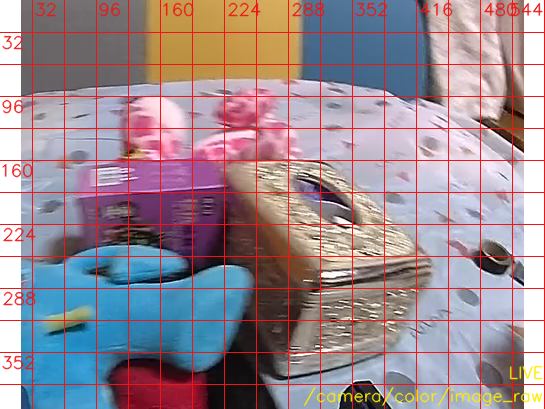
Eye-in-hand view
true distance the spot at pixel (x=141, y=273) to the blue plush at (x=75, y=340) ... 54 millimetres
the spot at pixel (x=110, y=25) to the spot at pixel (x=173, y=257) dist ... 885 millimetres
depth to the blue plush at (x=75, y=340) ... 193 millimetres
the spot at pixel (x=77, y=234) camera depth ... 418 millimetres
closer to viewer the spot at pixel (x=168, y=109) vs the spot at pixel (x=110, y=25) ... the spot at pixel (x=168, y=109)
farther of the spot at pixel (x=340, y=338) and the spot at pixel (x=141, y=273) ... the spot at pixel (x=340, y=338)
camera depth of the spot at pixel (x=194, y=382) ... 219 millimetres
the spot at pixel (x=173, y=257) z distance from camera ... 248 millimetres
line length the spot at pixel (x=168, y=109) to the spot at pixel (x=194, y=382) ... 296 millimetres
